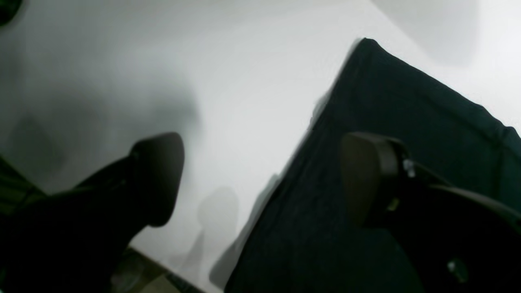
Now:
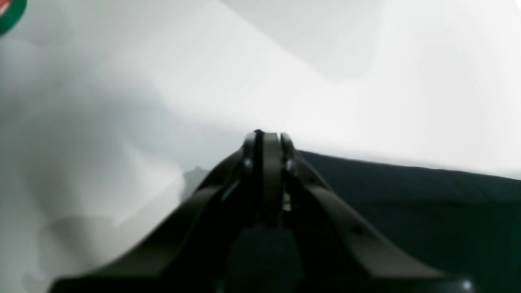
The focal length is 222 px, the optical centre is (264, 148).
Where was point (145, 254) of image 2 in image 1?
on the gripper
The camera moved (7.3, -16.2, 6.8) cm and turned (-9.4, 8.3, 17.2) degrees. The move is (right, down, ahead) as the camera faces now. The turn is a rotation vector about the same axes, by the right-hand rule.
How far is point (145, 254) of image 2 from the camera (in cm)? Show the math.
Same point in image 1: it moves with the camera, so can't triangulate
Estimated depth: about 5.4 cm
